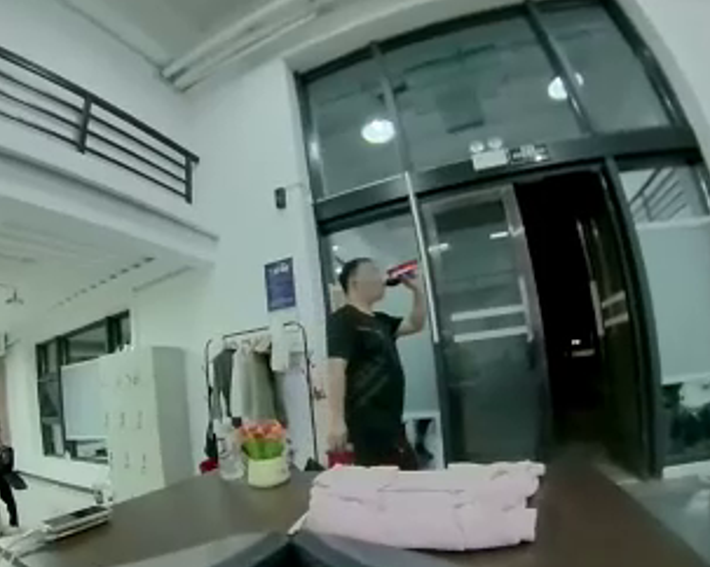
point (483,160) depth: 3.0 metres
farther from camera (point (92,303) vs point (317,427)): point (92,303)
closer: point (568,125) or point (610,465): point (610,465)
